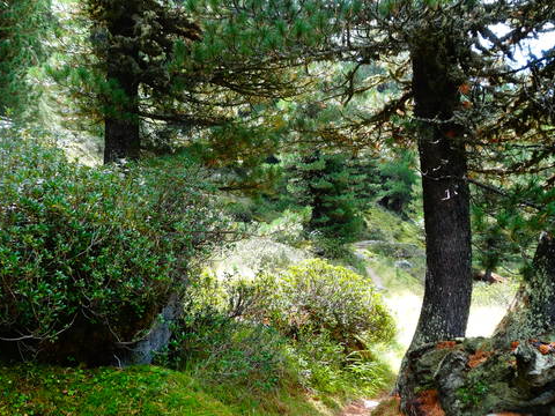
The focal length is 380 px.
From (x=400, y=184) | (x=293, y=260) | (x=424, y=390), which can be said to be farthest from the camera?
(x=400, y=184)

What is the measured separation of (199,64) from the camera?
4649mm

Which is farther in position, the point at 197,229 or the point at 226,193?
the point at 226,193

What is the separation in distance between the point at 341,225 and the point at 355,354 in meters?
7.70

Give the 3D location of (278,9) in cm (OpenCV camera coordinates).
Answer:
(1, -227, 436)

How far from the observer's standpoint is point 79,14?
602 cm

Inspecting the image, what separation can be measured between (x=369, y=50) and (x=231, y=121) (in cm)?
236

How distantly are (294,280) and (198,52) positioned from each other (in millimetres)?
4222

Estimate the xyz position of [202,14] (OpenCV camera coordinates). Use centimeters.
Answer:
(-90, -234, 461)

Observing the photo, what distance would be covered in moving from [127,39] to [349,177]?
392 inches

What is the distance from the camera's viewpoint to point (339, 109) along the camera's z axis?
20.0ft

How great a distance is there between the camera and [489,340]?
3.90 metres

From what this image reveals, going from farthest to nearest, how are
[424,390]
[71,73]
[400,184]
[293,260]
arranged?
1. [400,184]
2. [293,260]
3. [71,73]
4. [424,390]

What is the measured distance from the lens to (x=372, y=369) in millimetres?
6443

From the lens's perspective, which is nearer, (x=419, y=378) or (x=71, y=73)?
(x=419, y=378)

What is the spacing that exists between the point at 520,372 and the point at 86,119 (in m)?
7.18

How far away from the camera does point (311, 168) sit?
12.7 m

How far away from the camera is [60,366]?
3.03 meters

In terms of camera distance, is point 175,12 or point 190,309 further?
point 175,12

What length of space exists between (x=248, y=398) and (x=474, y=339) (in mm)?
2492

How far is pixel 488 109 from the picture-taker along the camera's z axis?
421 centimetres

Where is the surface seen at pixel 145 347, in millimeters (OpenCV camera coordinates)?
(-1245, 1309, 3576)

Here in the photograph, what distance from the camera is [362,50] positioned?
446 cm
